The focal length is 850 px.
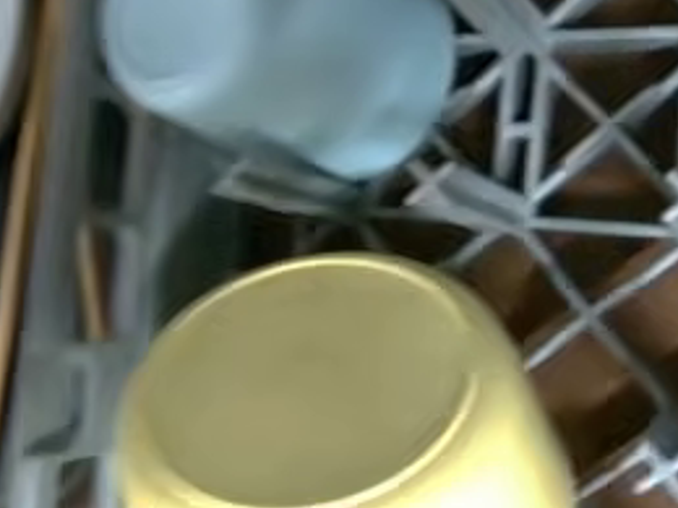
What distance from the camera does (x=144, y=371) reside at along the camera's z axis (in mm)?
222

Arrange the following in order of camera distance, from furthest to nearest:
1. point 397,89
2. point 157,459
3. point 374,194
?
point 374,194 → point 397,89 → point 157,459

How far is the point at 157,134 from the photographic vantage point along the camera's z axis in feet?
0.865

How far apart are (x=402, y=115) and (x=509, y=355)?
0.081 meters

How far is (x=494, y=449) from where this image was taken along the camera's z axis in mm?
190

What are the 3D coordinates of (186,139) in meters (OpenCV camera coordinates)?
(-0.050, -0.038, 0.273)

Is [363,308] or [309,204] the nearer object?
[363,308]

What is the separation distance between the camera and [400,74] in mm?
248

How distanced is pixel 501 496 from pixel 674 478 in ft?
0.269

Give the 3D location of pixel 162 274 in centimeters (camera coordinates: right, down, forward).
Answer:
(-5.7, 0.7, 26.6)

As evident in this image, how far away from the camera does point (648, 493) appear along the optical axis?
0.844ft

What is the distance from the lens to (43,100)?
358 mm

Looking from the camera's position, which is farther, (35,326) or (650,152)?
(650,152)

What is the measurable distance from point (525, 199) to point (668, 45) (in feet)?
0.190

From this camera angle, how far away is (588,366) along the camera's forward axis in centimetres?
26.5

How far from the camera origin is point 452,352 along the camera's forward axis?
0.203 metres

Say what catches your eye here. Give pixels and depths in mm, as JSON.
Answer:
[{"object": "blue cup", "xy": [272, 29], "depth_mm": 206}, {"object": "yellow bowl", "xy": [337, 451], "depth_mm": 189}]

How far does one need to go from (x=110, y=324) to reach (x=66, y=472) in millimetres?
46
